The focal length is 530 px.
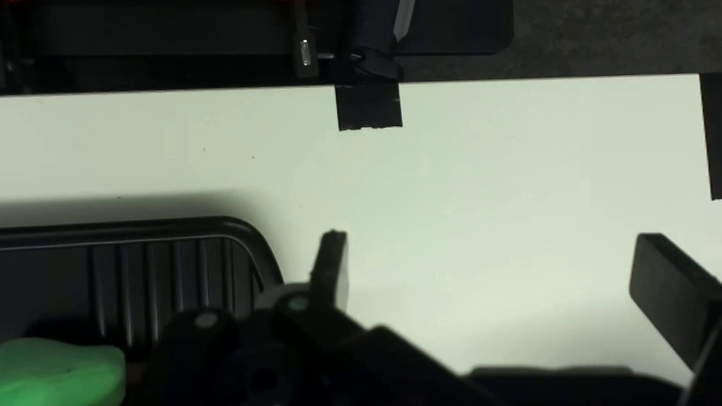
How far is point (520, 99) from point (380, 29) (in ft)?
0.416

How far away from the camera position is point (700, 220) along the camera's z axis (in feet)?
1.504

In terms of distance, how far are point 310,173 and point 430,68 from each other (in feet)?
0.539

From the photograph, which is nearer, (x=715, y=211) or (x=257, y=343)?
(x=257, y=343)

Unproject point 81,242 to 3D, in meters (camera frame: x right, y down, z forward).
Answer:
(-0.182, 0.026, 0.355)

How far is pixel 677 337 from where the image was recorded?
0.133 metres

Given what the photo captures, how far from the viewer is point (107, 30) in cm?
41.2

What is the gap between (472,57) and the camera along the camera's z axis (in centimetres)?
49.7

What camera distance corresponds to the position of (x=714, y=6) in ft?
4.429

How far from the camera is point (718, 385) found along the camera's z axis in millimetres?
82

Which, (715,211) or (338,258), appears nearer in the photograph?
(338,258)

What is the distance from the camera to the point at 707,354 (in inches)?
3.57

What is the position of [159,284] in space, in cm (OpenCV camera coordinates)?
(-14.2, 5.8, 38.4)

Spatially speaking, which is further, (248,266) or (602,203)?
(602,203)

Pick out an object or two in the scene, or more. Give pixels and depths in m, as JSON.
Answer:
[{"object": "tray", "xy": [167, 283], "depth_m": 0.385}]

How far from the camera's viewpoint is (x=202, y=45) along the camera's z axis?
0.422m

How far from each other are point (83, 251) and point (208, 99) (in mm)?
135

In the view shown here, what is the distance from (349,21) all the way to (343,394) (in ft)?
1.234
